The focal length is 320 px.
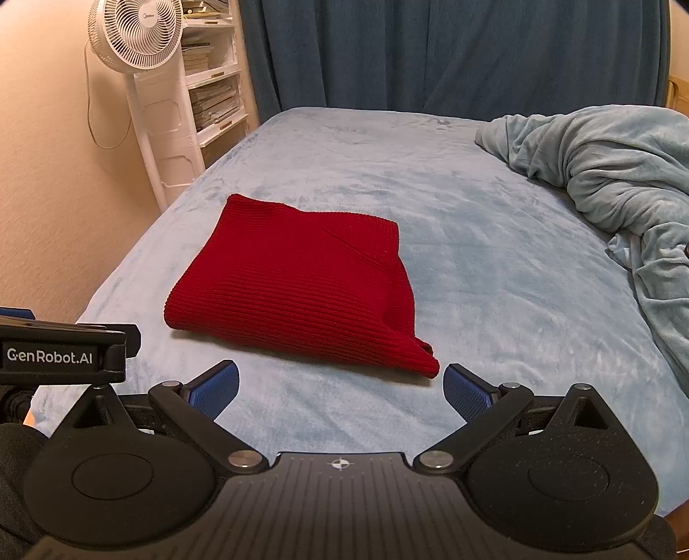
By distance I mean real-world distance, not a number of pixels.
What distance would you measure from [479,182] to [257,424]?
740mm

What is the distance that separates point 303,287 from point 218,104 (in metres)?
1.227

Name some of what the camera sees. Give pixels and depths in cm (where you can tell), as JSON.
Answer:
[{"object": "white fan", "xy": [136, 37]}, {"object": "rumpled light blue blanket", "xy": [613, 180], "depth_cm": 50.8}]

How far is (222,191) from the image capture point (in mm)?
721

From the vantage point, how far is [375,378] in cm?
35.6

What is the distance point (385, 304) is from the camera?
37.6cm

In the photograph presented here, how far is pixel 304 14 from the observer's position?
1042 millimetres

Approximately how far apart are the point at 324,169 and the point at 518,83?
1.014 m

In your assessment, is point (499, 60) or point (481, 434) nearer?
point (481, 434)

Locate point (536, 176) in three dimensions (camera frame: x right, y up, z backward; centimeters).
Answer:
(56.3, 31.0, -80.5)

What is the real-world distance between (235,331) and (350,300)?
0.465ft

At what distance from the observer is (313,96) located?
1.308m

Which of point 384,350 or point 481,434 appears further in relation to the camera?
point 384,350

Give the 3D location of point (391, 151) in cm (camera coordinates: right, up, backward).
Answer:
(14.0, 38.6, -91.6)

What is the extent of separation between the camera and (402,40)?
1.101 metres

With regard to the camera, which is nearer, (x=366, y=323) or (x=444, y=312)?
(x=366, y=323)

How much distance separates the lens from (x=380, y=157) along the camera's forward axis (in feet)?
2.853

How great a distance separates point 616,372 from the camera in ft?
1.088
